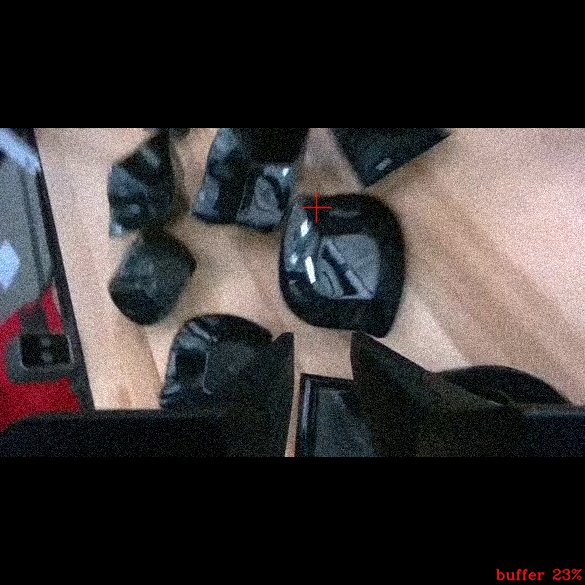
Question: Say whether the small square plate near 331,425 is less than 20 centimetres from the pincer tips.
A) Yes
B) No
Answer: A) Yes

